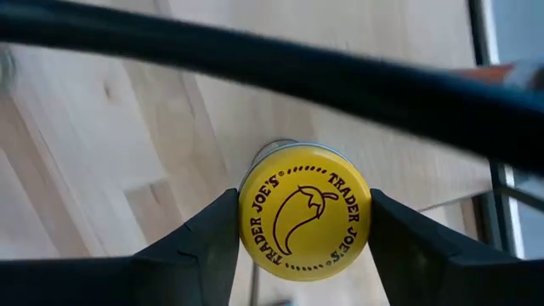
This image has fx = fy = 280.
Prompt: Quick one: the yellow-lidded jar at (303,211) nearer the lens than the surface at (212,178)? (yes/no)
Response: Yes

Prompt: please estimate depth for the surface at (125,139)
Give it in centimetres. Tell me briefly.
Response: It's about 24.3 cm away.

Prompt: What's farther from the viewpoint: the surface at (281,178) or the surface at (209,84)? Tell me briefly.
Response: The surface at (209,84) is further.

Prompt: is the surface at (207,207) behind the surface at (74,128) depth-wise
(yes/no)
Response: No

